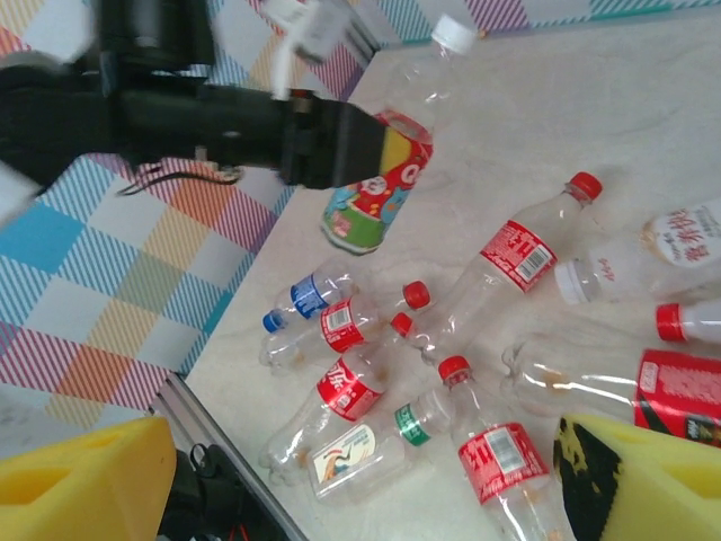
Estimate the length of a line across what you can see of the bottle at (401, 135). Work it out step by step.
Physical span ≈ 19.6 cm
Endpoints: (344, 248), (459, 25)
Span in the image = √((459 − 344)² + (248 − 25)²) = 251 px
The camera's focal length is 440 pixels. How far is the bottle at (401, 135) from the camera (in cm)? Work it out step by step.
Depth = focal length × physical span ÷ span in the image = 440 × 19.6 ÷ 251 = 34.4 cm
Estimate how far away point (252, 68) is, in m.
0.75
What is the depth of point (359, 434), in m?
0.44
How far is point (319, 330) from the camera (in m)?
0.55
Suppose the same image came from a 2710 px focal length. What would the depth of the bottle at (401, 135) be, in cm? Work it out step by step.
Depth = focal length × physical span ÷ span in the image = 2710 × 19.6 ÷ 251 = 211.6 cm
